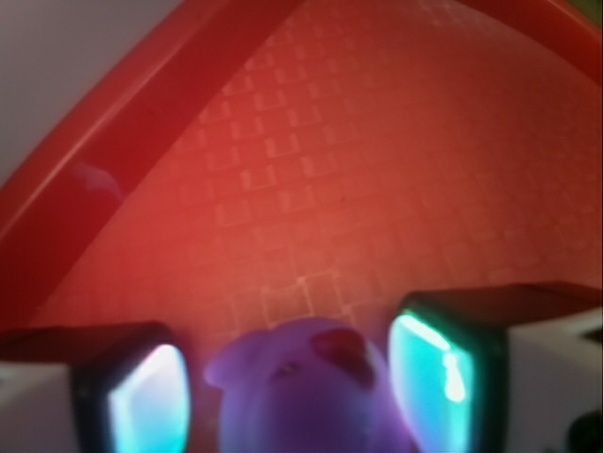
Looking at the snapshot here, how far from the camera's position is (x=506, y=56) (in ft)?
0.33

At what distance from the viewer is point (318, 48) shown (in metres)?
0.10

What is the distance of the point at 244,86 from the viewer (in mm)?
97

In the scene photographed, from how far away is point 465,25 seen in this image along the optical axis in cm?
10.5

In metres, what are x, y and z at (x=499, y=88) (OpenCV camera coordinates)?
(0.070, -0.047, 0.097)

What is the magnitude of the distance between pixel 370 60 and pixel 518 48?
0.187 ft

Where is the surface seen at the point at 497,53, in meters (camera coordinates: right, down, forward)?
(0.074, -0.062, 0.101)

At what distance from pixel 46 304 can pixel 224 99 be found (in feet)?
0.25

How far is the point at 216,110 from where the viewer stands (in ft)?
0.31

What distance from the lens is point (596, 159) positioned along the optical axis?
0.291 feet

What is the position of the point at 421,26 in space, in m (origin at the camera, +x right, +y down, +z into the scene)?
(0.048, -0.072, 0.105)

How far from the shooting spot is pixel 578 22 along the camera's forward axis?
9.4cm

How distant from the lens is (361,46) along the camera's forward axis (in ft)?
0.33

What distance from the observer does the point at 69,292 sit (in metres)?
0.08
